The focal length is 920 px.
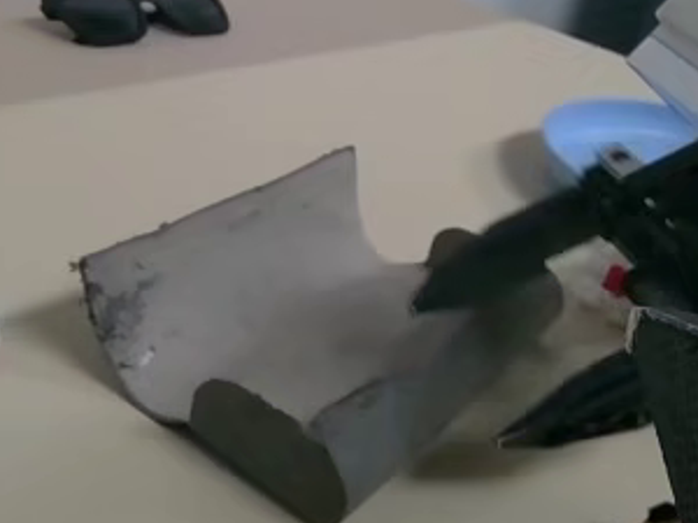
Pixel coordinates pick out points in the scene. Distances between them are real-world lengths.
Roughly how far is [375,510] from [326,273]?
118 mm

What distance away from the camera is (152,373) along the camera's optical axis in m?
0.296

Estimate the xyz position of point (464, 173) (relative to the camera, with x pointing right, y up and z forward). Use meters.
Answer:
(0.061, 0.048, 0.514)

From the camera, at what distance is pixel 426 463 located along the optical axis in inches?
11.67

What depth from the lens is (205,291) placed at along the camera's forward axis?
1.068 ft

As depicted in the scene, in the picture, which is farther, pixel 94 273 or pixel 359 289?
pixel 359 289

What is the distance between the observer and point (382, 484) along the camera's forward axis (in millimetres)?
275

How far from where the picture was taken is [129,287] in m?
0.298

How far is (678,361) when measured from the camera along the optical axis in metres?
0.099

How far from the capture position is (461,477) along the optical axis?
29.4cm

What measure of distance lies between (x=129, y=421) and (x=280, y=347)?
0.212 ft

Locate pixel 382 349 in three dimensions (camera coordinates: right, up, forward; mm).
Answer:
(11, -31, 332)

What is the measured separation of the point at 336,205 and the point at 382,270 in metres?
0.033

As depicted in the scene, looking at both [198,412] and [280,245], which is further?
[280,245]

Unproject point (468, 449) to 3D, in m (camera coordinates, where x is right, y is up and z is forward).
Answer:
(0.038, -0.061, 0.306)

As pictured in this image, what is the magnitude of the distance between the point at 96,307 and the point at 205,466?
6.2cm

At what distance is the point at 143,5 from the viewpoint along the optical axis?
2.080 ft

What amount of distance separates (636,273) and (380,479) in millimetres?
101

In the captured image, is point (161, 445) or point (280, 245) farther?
point (280, 245)

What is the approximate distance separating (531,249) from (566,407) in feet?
0.169

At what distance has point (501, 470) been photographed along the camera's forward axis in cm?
30.1
